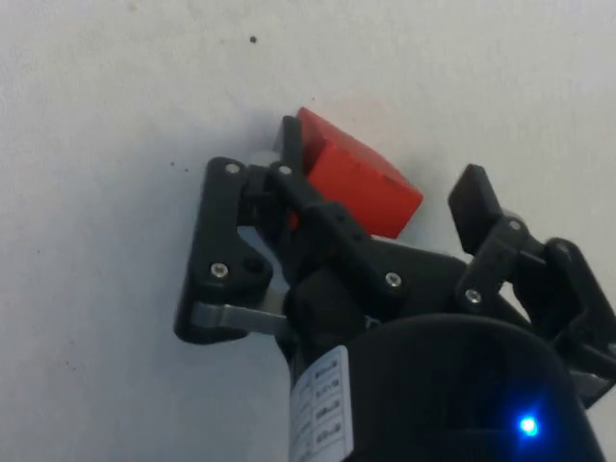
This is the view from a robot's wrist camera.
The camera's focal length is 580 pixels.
In terms of distance to the camera, between the spot at pixel (214, 439) and the spot at pixel (178, 268) the larger belongs to the spot at pixel (214, 439).
Relative to the camera, the spot at pixel (500, 92) sits at a depth of 280 mm.
The spot at pixel (294, 41) sits 245 mm from the camera.
The estimated depth of the spot at pixel (55, 273) from the camera is 266 mm.
The spot at pixel (95, 309) appears at a camera distance of 279 mm.
